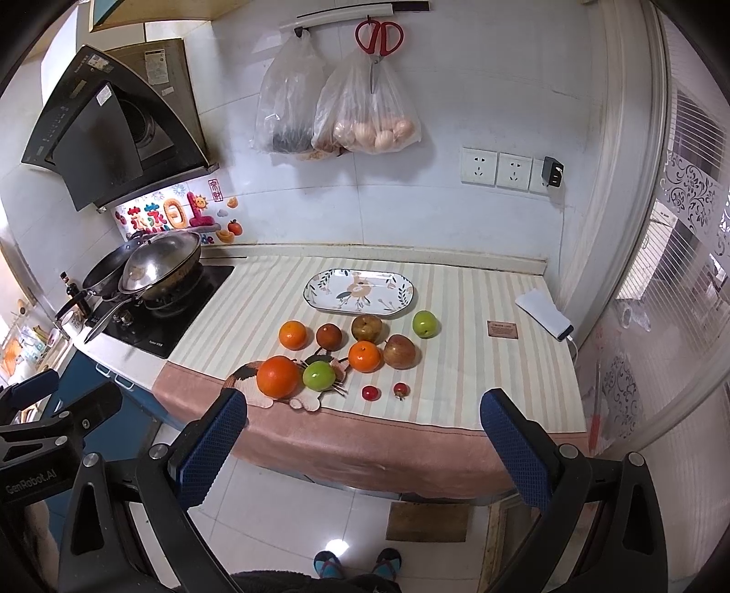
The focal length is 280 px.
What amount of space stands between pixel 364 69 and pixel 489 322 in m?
0.64

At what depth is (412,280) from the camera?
0.76 metres

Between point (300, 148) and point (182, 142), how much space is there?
0.36 metres

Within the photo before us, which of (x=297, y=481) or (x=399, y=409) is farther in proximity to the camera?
(x=297, y=481)

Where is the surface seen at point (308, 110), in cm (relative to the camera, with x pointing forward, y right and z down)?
(48.1, -11.4, -42.1)

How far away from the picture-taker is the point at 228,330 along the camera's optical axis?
68.8cm

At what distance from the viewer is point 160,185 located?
67.7cm

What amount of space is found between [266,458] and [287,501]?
27.02 inches

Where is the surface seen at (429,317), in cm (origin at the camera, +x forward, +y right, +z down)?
(59.6, 14.2, 1.6)

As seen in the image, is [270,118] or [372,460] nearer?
[372,460]

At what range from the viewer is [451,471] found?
40.7cm

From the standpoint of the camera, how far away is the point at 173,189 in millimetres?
796

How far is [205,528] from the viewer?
0.88 m

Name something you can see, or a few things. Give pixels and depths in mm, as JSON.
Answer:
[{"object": "phone", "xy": [545, 314], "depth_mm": 607}, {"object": "green apple", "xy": [319, 376], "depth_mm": 520}, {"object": "empty oval floral plate", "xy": [360, 292], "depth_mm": 733}, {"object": "small card", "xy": [502, 329], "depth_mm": 607}]

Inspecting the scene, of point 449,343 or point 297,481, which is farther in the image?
point 297,481

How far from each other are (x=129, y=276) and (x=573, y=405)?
3.888 feet

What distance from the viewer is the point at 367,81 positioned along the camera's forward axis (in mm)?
444

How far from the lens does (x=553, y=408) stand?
17.51 inches
